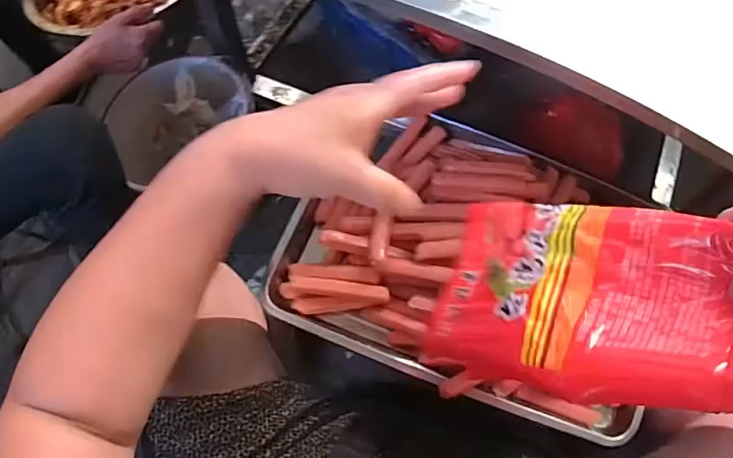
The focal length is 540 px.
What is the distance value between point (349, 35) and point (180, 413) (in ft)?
2.55

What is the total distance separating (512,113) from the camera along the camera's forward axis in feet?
2.80

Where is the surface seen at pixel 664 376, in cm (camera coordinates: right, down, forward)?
(17.4, 8.4, 27.2)

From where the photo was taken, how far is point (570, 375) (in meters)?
0.32

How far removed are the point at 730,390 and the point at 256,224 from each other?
853mm

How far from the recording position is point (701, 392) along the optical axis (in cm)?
24.9

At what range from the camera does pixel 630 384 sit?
288 millimetres

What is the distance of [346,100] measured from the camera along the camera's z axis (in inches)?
12.13

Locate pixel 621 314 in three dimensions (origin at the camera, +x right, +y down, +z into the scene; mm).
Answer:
(168, 54, 323)

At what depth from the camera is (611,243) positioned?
1.143 feet

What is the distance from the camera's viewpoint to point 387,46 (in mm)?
912

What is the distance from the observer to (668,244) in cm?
32.0

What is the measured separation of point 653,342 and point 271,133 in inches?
10.11

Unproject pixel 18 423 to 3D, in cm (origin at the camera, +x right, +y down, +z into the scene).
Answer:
(-19.0, 10.0, 23.3)

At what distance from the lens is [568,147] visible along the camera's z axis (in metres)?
0.84

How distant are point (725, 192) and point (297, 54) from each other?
890mm
